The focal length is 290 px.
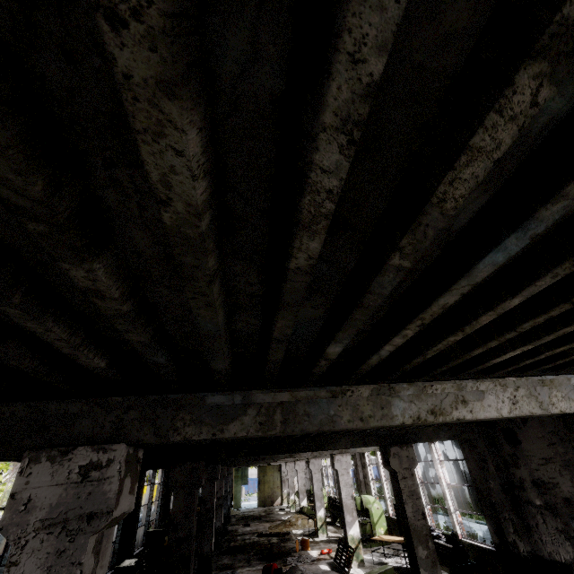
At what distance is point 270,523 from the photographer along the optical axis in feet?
72.6

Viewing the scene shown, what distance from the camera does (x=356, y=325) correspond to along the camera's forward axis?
7.04 feet

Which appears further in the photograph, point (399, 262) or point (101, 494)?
point (101, 494)

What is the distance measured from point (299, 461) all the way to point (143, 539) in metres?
13.0

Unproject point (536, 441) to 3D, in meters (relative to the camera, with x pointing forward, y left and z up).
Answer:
(7.47, -6.50, -4.03)

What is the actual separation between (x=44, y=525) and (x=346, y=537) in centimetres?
1372

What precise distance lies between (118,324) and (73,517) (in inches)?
71.2

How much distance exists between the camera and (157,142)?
86cm

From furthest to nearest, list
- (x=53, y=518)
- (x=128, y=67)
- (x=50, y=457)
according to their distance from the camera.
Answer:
(x=50, y=457), (x=53, y=518), (x=128, y=67)

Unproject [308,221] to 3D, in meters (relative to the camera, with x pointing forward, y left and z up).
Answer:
(1.19, -0.09, 0.27)

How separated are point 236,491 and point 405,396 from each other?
37.1 meters

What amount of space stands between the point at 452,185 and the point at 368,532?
1853 cm

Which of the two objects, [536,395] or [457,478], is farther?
[457,478]

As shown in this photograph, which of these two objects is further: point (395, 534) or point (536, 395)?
point (395, 534)

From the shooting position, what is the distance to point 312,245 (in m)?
1.32

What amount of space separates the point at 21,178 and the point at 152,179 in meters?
0.41

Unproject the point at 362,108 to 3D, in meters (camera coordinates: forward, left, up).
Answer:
(0.82, -0.22, 0.51)

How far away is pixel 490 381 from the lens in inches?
131

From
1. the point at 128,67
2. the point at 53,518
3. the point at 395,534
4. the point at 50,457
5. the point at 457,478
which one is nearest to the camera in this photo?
the point at 128,67

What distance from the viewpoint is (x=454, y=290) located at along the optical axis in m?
1.79

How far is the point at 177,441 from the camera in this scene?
9.43 feet

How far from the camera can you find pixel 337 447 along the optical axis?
27.3 feet

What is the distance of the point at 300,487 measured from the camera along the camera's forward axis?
22562mm
